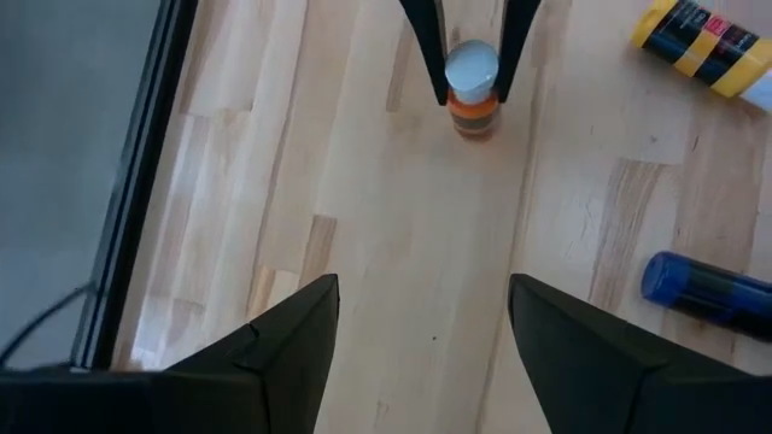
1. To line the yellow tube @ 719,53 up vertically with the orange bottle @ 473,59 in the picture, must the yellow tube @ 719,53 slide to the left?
yes
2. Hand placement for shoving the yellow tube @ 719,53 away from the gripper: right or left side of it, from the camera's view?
left
